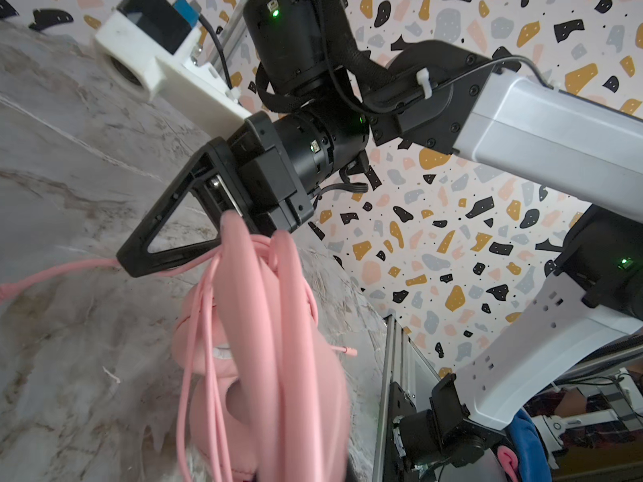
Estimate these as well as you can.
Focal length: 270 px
**For this image, is the camera closer to the point at 17,182 or not, when compared with the point at 132,267? Return a boolean.**
False

**what depth is the point at 502,448 at
Use cm.**
71.5

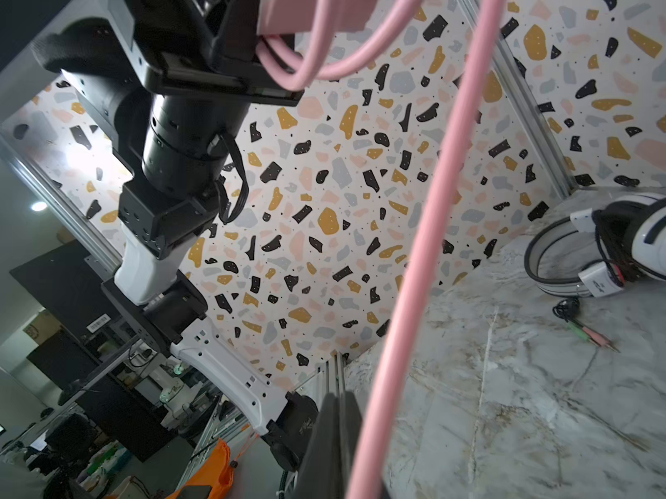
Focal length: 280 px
**For this image, is the camera closer to the point at 231,450 or not, when compared with the point at 199,221? Return a boolean.**
False

**what depth is the point at 426,16 at
Use cm.**
63.9

